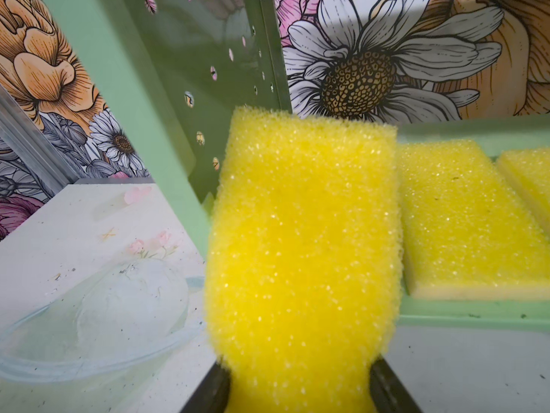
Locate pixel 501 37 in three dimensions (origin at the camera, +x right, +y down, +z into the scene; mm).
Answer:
(267, -186, 275)

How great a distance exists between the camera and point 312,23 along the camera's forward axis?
0.318 metres

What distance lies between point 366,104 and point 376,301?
34.8 cm

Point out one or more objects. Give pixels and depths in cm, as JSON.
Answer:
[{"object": "yellow sponge", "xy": [303, 227], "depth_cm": 8.5}]

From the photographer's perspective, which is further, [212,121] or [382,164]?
[212,121]

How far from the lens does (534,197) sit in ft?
0.440

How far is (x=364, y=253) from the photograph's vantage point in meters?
0.081

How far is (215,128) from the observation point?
12.9 cm

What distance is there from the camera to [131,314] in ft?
1.037

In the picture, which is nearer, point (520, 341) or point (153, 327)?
point (520, 341)

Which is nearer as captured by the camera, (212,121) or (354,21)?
(212,121)

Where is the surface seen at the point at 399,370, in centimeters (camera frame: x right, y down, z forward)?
(11.2, 13.7, 21.2)

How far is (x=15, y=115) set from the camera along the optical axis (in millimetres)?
532

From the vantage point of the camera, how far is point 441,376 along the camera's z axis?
0.660 feet

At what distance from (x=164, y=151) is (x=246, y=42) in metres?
0.131

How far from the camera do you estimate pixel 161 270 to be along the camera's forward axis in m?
0.354

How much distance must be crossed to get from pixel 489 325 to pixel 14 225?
0.753 m
